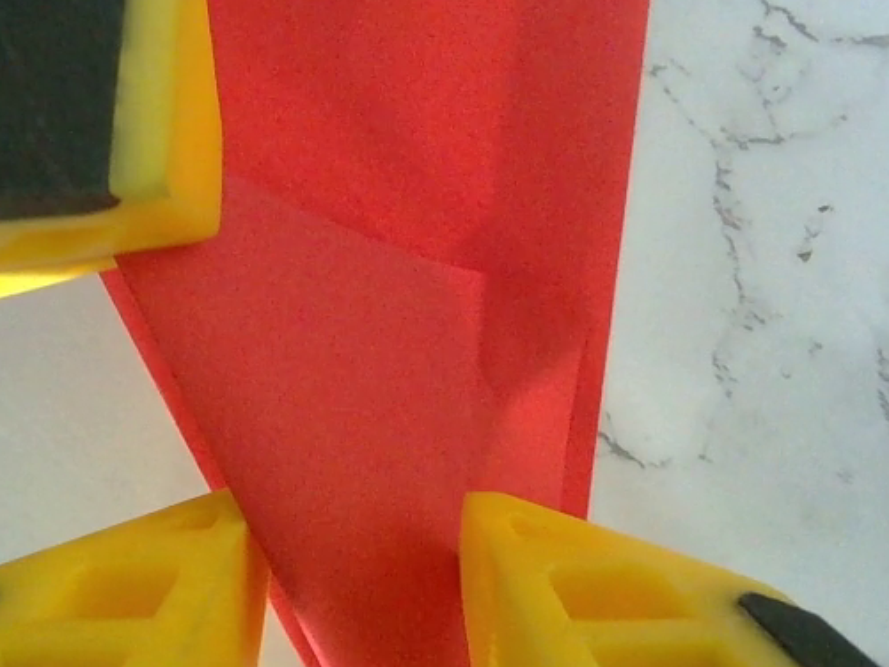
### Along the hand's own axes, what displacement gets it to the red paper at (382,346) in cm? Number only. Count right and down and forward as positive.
[0.2, -1.5, 2.1]

